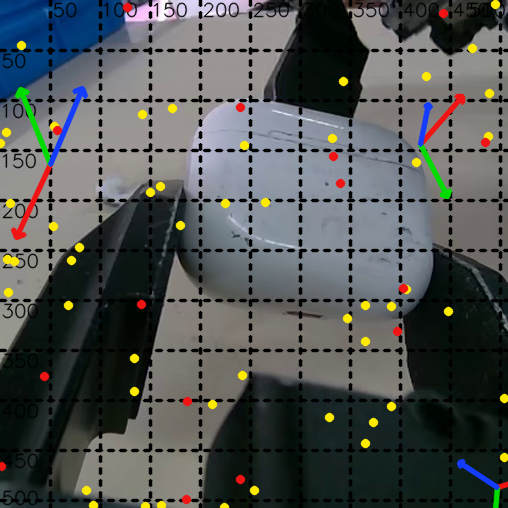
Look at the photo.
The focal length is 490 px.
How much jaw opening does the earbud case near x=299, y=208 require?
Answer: 45 millimeters
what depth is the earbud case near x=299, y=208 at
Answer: 86 millimeters
